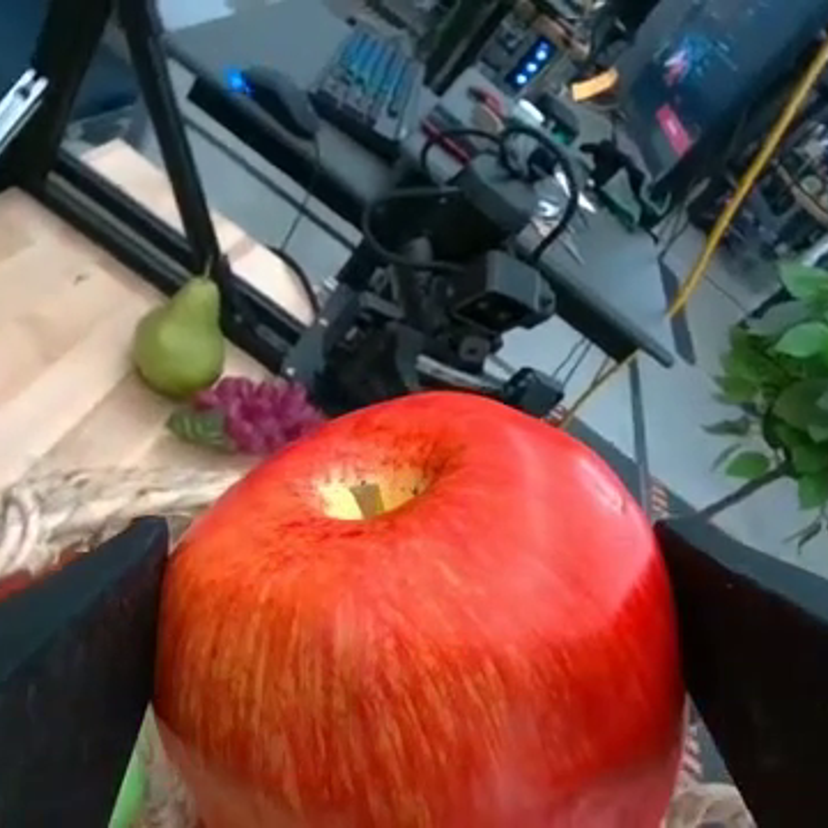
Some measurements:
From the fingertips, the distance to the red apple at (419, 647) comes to 3.3 cm.
